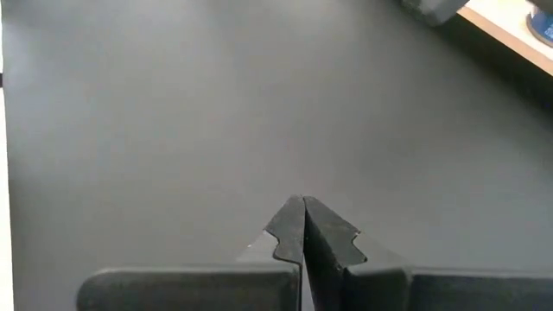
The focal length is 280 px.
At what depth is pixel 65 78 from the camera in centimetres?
34.0

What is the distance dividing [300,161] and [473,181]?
153mm

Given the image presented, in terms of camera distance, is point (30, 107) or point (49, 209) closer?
point (49, 209)

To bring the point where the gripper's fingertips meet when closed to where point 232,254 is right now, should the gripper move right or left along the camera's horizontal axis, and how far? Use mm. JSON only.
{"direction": "left", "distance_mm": 48}

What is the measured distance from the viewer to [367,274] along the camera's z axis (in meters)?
0.053

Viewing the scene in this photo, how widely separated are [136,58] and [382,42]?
30.5 centimetres

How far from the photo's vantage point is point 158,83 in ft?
1.067

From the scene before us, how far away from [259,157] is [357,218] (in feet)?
0.341

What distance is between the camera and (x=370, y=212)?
0.235 m

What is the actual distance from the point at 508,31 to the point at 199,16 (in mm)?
361

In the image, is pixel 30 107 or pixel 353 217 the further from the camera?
pixel 30 107

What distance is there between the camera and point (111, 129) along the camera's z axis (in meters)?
0.296

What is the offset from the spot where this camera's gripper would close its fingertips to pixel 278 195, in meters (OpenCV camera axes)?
(-0.010, 0.015, 0.139)

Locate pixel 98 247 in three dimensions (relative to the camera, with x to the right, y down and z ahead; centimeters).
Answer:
(-15.2, 7.6, 23.4)

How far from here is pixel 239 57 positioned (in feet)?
1.111

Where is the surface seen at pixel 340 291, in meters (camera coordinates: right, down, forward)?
(0.014, 0.029, 0.061)

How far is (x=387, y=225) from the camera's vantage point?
228 millimetres

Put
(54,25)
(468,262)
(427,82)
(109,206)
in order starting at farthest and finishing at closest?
(54,25)
(427,82)
(109,206)
(468,262)

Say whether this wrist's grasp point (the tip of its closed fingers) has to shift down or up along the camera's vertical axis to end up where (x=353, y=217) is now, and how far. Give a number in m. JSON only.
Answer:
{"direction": "down", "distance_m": 0.031}

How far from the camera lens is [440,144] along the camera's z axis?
263 mm

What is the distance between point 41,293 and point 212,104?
218 millimetres

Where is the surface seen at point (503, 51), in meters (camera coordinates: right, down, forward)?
(0.259, -0.123, 0.318)

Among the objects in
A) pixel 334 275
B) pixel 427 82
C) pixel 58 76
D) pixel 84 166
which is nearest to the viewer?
pixel 334 275

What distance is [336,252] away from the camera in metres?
0.064

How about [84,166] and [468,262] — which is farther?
[84,166]

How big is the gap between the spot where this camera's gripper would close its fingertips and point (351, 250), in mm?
46

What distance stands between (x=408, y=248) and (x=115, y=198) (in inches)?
10.16
